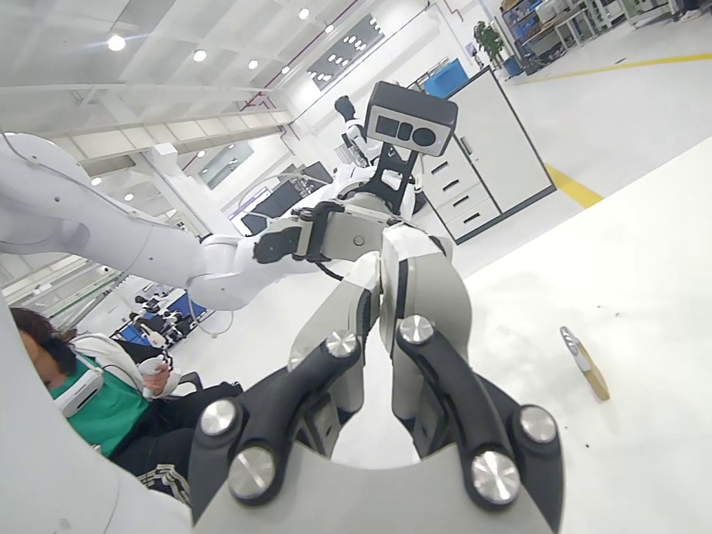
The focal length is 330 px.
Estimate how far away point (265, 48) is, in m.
5.709
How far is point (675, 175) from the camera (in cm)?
42.8
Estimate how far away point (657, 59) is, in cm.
306.4
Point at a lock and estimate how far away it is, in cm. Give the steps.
Pixel: (585, 364)
Opposite edges: (562, 327), (608, 399)
Apparent span = sqrt((608 - 562)^2 + (399 - 327)^2) = 85 px
Physical span: about 6.9 cm
Depth = focal length * physical span / apparent span = 330 * 6.9 / 85 = 26.8 cm
